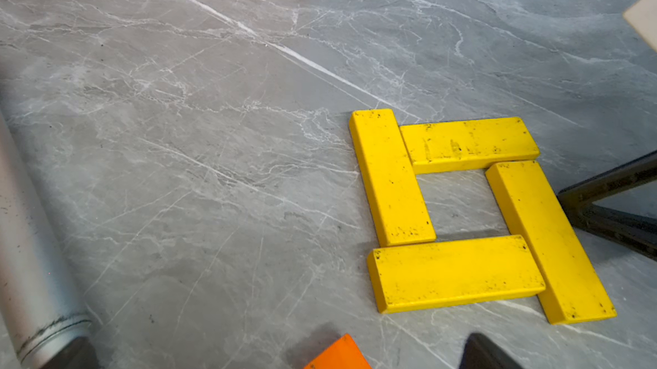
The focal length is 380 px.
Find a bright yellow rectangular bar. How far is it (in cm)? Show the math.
Position in the image: (454, 145)
Edges: (468, 121), (472, 169)
Apparent size = √((472 − 468)² + (169 − 121)²) = 48 px
Actual size ≈ 3.3 cm
Depth = focal length × actual size ÷ apparent size = 380 × 3.3 ÷ 48 = 26.1 cm
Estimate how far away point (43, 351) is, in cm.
16.3
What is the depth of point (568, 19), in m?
0.35
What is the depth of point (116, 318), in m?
0.20
